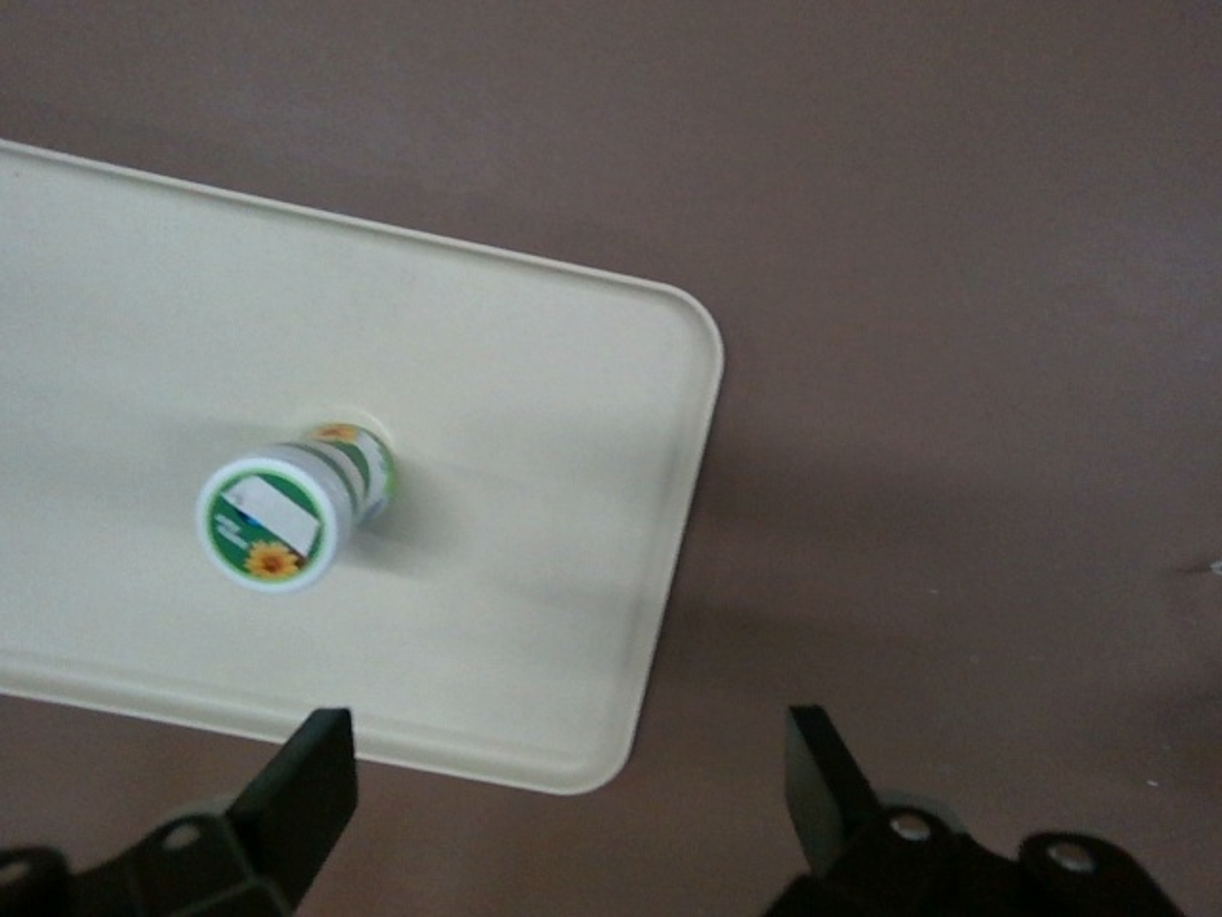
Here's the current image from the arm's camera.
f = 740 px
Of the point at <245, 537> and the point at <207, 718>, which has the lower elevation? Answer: the point at <207, 718>
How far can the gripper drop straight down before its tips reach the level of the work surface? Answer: 213 mm
